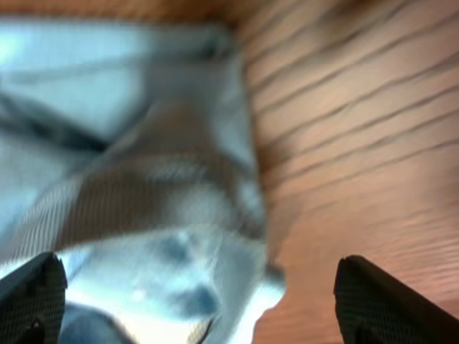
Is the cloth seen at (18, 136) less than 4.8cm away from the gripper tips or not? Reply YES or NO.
NO.
